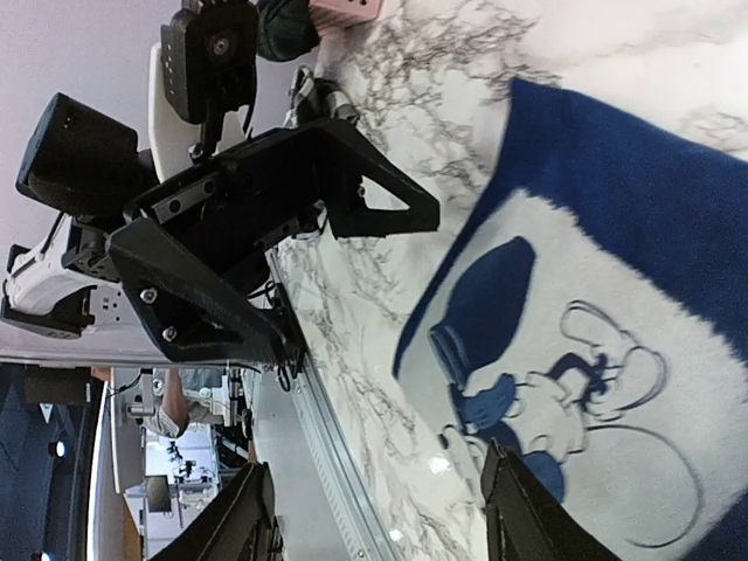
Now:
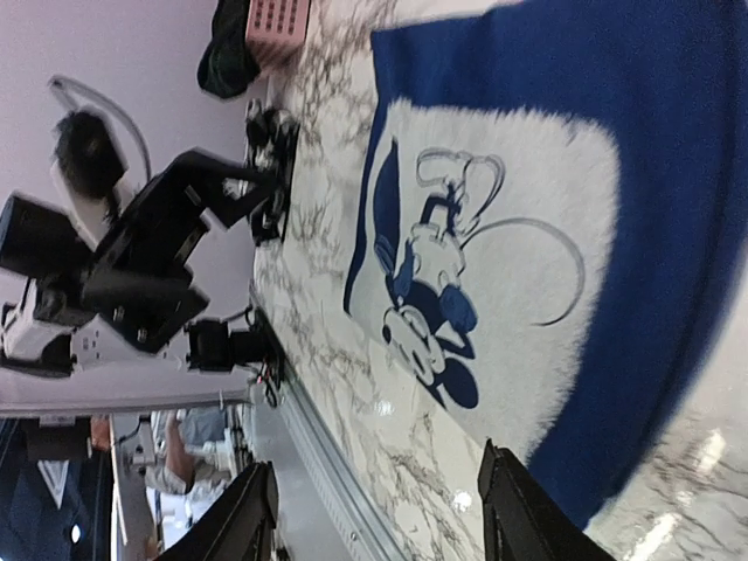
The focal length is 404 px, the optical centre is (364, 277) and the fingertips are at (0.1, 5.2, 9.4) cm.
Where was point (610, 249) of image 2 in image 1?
[726, 511]
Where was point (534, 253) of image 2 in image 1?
[663, 477]
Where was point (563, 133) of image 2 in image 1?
[742, 390]
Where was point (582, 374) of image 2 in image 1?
out of view
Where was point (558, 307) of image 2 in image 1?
[658, 536]
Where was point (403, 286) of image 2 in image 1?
[482, 417]
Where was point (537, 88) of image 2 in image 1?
[737, 315]
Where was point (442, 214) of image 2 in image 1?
[579, 381]
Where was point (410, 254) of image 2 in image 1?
[511, 392]
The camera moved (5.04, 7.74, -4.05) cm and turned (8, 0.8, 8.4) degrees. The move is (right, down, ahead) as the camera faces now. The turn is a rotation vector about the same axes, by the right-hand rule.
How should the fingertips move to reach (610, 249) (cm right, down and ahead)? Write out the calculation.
In image 1: (726, 511)
Lens distortion: too large to triangulate
Depth ≈ 10.9 cm
Right of the camera ≈ 7.6 cm
Down from the camera ≈ -0.9 cm
From the fingertips = (right, down, depth) - fingertips = (7.6, -0.9, 10.9) - (0.1, 5.2, 9.4) = (7.5, -6.1, 1.5) cm
Would the fingertips close on that exact spot? no
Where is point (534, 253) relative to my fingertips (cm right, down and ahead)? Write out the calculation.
In image 1: (663, 477)
Lens distortion: too large to triangulate
Depth ≈ 13.3 cm
Right of the camera ≈ 6.0 cm
Down from the camera ≈ -0.9 cm
From the fingertips = (right, down, depth) - fingertips = (6.0, -0.9, 13.3) - (0.1, 5.2, 9.4) = (5.9, -6.1, 3.9) cm
Would the fingertips close on that exact spot? no
